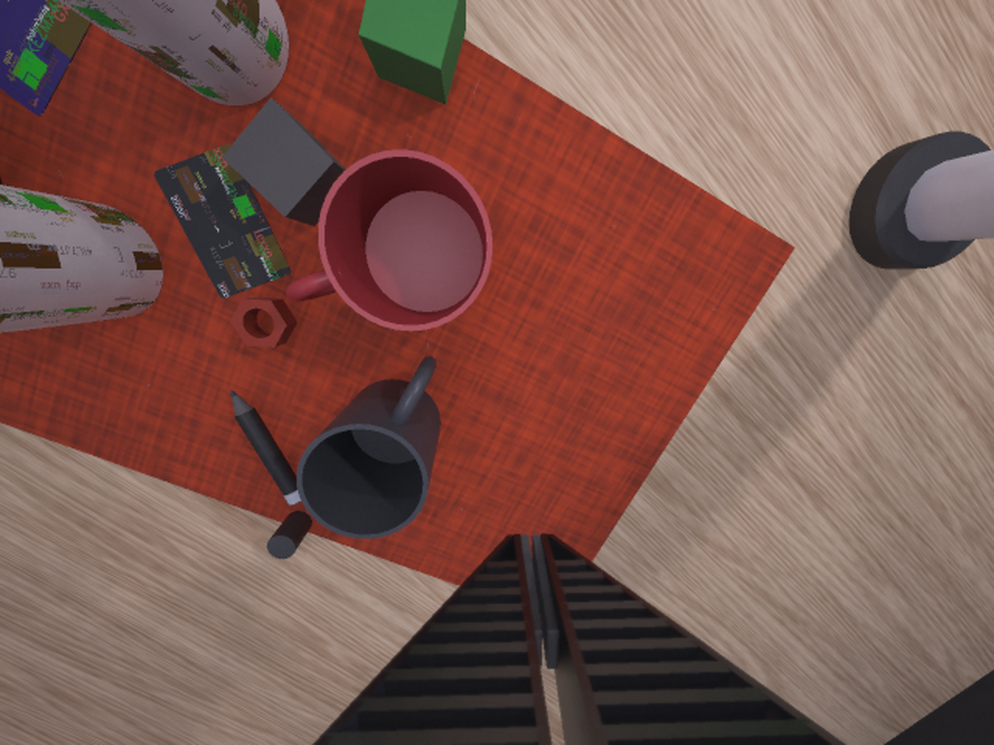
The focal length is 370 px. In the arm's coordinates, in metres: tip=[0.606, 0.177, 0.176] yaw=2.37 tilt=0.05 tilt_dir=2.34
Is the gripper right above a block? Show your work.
Block: pixel (415, 42)
Where the gripper would land: (492, 371)
Gap right in the image: about -0.040 m
Gap up in the image: about 0.191 m
Image right, in the arm's axes = (cos(yaw), sin(yaw)) = (cos(2.37), sin(2.37)) = (-0.717, 0.697)
Image up, in the arm's axes = (-sin(yaw), cos(yaw)) = (-0.697, -0.717)
Move = gap right * image right + gap up * image up = -0.040 * (-0.717, 0.697) + 0.191 * (-0.697, -0.717) = (-0.104, -0.165) m
Goal = tip + move = (0.606, 0.177) + (-0.104, -0.165) = (0.502, 0.012) m
Length of the move = sqrt((-0.104)^2 + (-0.165)^2) = 0.195 m
Lined up (within 0.02 m)? 0.195 >= 0.02, so no
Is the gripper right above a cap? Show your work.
Cap: pixel (289, 534)
Where the gripper would land: (492, 371)
Gap right in the image: about -0.158 m
Gap up in the image: about -0.117 m
Image right, in the arm's axes = (cos(yaw), sin(yaw)) = (cos(2.37), sin(2.37)) = (-0.717, 0.697)
Image up, in the arm's axes = (-sin(yaw), cos(yaw)) = (-0.697, -0.717)
Move = gap right * image right + gap up * image up = -0.158 * (-0.717, 0.697) + (-0.117) * (-0.697, -0.717) = (0.195, -0.026) m
Goal = tip + move = (0.606, 0.177) + (0.195, -0.026) = (0.801, 0.151) m
Length of the move = sqrt(0.195^2 + (-0.026)^2) = 0.197 m
Lined up (within 0.02 m)? 0.197 >= 0.02, so no
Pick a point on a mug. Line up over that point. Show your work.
Mug: pixel (401, 242)
Where the gripper would land: (492, 371)
Gap right in the image: about -0.062 m
Gap up in the image: about 0.095 m
Image right, in the arm's axes = (cos(yaw), sin(yaw)) = (cos(2.37), sin(2.37)) = (-0.717, 0.697)
Image up, in the arm's axes = (-sin(yaw), cos(yaw)) = (-0.697, -0.717)
Move = gap right * image right + gap up * image up = -0.062 * (-0.717, 0.697) + 0.095 * (-0.697, -0.717) = (-0.022, -0.111) m
Goal = tip + move = (0.606, 0.177) + (-0.022, -0.111) = (0.584, 0.066) m
Length of the move = sqrt((-0.022)^2 + (-0.111)^2) = 0.113 m
Lined up before moving (within 0.02 m)? 0.113 >= 0.02, so no
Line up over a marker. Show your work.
Marker: pixel (266, 447)
Where the gripper would land: (492, 371)
Gap right in the image: about -0.172 m
Gap up in the image: about -0.051 m
Image right, in the arm's axes = (cos(yaw), sin(yaw)) = (cos(2.37), sin(2.37)) = (-0.717, 0.697)
Image up, in the arm's axes = (-sin(yaw), cos(yaw)) = (-0.697, -0.717)
Move = gap right * image right + gap up * image up = -0.172 * (-0.717, 0.697) + (-0.051) * (-0.697, -0.717) = (0.159, -0.083) m
Goal = tip + move = (0.606, 0.177) + (0.159, -0.083) = (0.765, 0.094) m
Length of the move = sqrt(0.159^2 + (-0.083)^2) = 0.179 m
Lined up before moving (within 0.02 m)? 0.179 >= 0.02, so no
